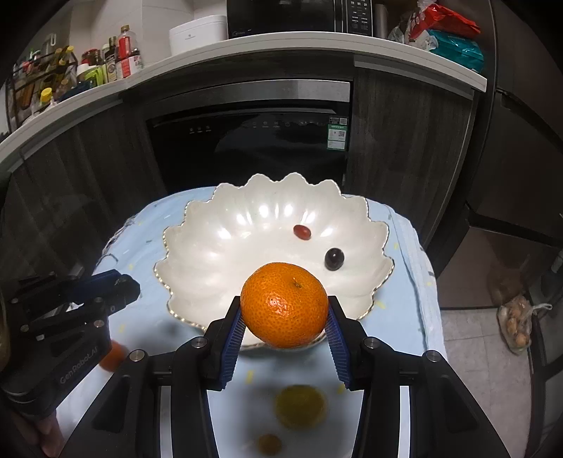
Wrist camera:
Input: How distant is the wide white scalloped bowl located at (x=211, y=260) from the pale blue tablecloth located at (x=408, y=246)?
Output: Around 30.0 cm
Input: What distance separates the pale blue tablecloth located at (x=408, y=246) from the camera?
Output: Around 30.4 cm
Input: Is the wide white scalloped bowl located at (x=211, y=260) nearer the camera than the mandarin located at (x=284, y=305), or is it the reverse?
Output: The mandarin
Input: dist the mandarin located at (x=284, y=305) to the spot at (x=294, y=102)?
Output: Around 47.8 cm
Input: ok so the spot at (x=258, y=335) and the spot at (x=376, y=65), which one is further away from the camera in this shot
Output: The spot at (x=376, y=65)
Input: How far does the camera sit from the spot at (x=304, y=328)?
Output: Around 9.1 cm
